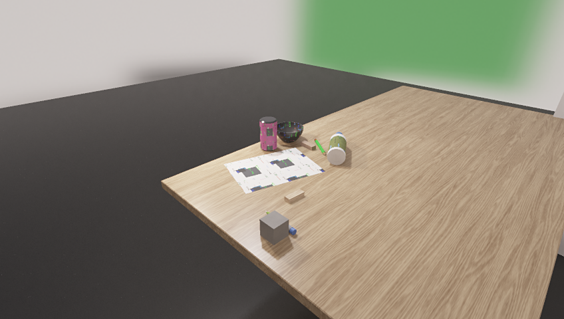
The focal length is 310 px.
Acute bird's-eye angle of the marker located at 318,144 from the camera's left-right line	80°
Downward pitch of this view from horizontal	28°
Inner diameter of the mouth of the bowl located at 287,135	12 centimeters
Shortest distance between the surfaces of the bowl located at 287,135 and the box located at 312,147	2 centimeters
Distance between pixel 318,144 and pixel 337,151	16 centimeters
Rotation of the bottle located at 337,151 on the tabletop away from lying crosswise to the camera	78°
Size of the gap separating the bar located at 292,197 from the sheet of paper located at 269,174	7 centimeters
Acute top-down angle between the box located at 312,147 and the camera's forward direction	41°
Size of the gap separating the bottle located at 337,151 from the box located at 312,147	5 centimeters
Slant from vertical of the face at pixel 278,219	90°
